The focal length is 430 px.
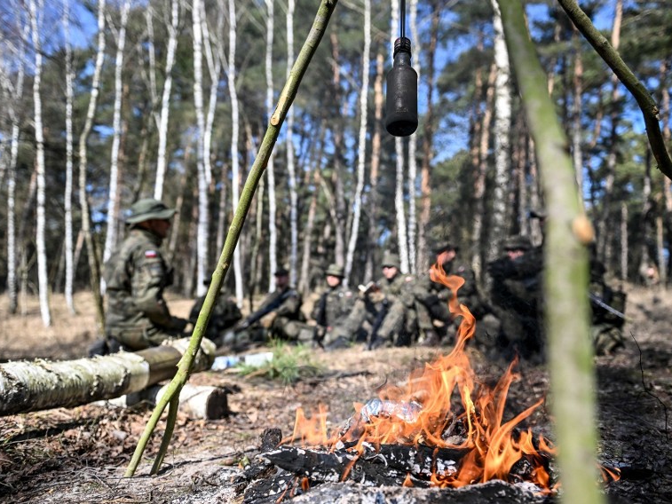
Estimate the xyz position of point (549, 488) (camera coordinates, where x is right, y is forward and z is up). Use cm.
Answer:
(93, 185, -103)

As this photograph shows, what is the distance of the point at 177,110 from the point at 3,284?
77.9 ft

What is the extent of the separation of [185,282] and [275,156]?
32.4ft

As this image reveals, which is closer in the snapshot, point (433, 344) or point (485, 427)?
point (485, 427)

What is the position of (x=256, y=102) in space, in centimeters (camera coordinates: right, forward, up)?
(-334, 1790, 625)

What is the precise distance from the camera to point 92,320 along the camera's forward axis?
1318 centimetres

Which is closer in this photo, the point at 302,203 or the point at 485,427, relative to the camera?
the point at 485,427

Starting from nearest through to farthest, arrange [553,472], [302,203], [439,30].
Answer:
[553,472] → [439,30] → [302,203]

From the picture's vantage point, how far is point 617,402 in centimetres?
319

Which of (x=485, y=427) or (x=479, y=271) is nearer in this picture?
(x=485, y=427)

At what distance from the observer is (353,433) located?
244 centimetres

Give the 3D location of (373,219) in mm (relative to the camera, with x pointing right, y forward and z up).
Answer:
(1433, 16428, 1244)

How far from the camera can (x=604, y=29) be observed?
515 inches

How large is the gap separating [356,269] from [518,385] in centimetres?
2499

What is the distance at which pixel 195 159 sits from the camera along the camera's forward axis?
2052 cm

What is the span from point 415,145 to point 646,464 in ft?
39.6

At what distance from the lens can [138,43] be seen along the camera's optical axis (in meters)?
13.4

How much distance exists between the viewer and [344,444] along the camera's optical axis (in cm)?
229

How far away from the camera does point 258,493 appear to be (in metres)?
1.96

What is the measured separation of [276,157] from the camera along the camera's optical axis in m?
21.3

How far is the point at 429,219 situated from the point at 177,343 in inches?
488

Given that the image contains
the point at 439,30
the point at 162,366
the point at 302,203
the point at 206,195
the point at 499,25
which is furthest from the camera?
the point at 302,203

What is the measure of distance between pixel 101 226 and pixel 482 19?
22467 millimetres
